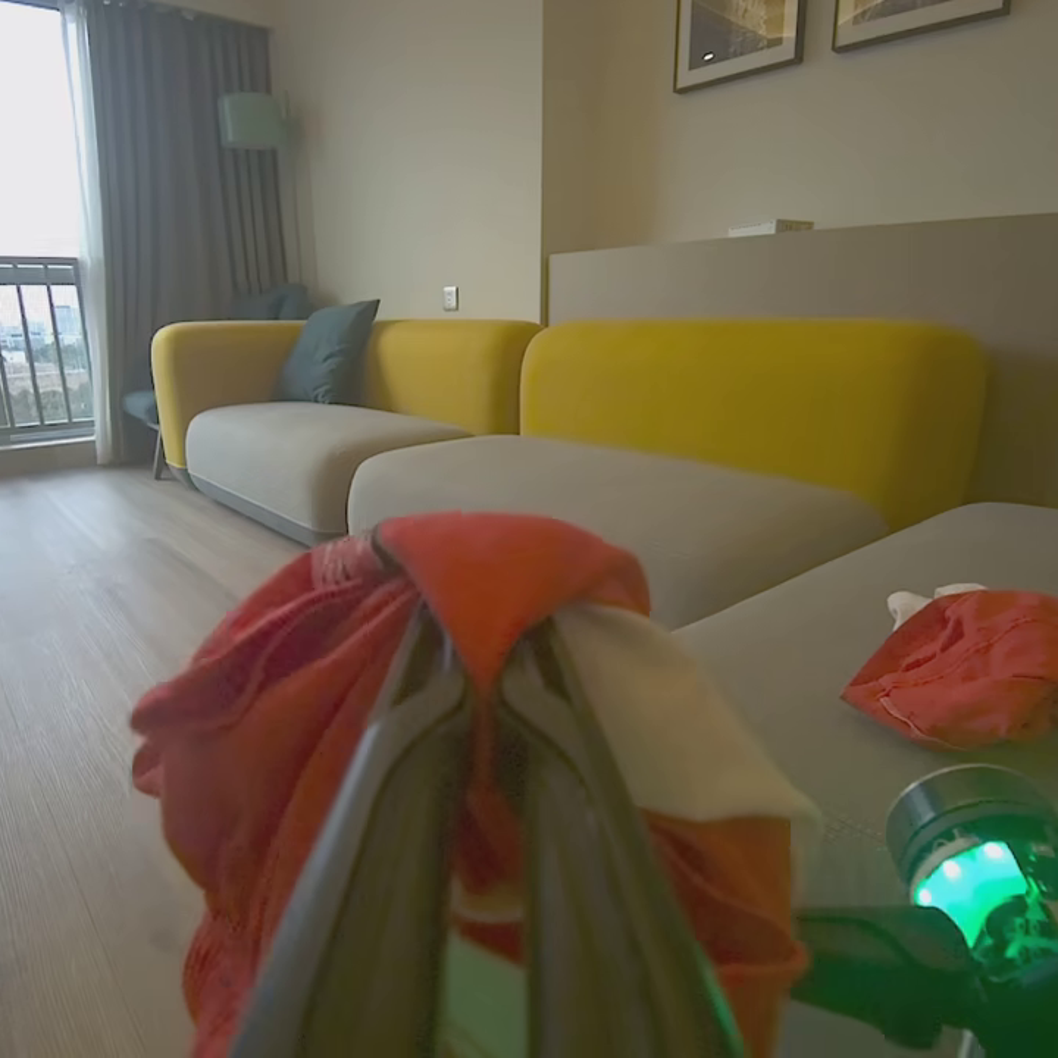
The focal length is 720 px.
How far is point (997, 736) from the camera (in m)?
0.499
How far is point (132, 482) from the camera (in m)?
2.975
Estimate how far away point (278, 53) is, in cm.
352.6
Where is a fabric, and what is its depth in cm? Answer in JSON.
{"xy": [825, 401], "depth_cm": 142.8}
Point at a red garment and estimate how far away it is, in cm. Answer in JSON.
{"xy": [1008, 663], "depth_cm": 50.5}
